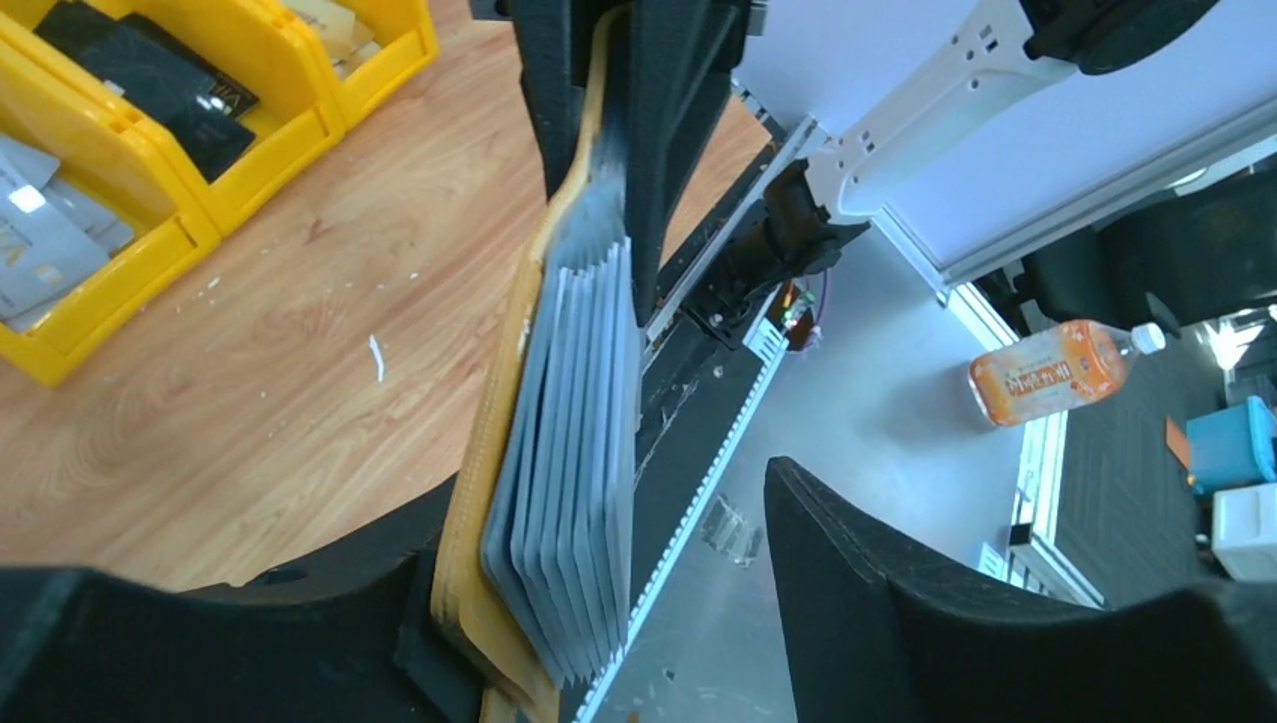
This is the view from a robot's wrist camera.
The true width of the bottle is 95 millimetres.
